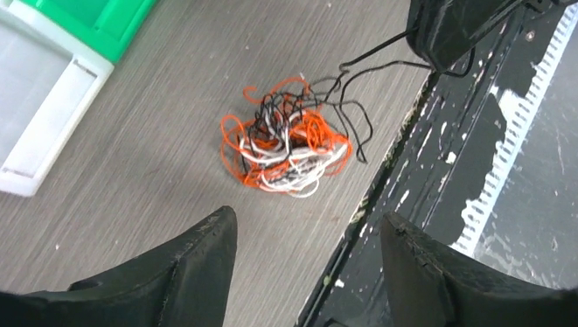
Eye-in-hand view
Q1. Give the depth of the spot at pixel [128, 81] relative to the camera. Tell me briefly.
A1. It's 339 mm away.

Q2. What's the z-distance of the spot at pixel [123, 297] from the camera? Tell me briefly.
A2. Around 63 mm.

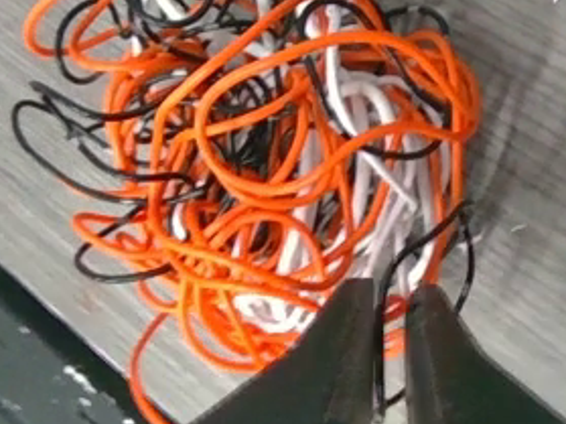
Q3. Give the depth of the spot at pixel [469, 94] relative to the camera. Tell me briefly.
A3. It's 169 mm away.

Q4. What's the z-distance of the spot at pixel [9, 23] from the camera? Tell me briefly.
A4. Around 272 mm.

